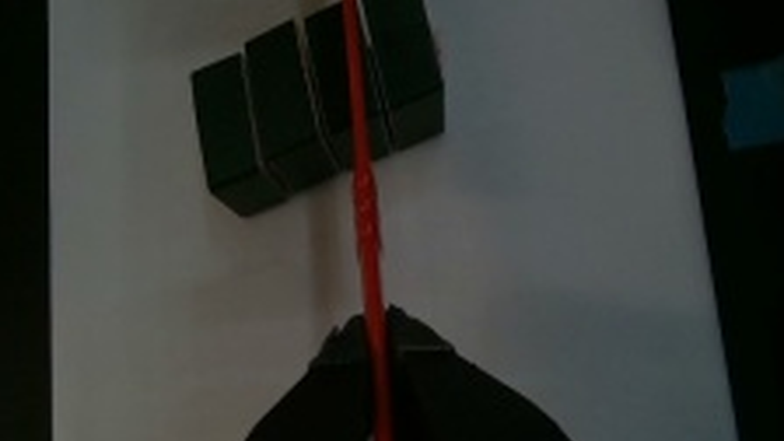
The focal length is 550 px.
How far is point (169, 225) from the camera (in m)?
0.23
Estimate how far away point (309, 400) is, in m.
0.09
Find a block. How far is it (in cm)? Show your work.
Position in the image: (407, 64)
Endpoints: (375, 65), (437, 52)
Apparent size = sqrt((437 - 375)^2 + (65 - 52)^2) = 63 px
Real size ≈ 2.1 cm
Depth = focal length * real size / apparent size = 550 * 2.1 / 63 = 18.3 cm
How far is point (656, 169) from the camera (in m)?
0.20
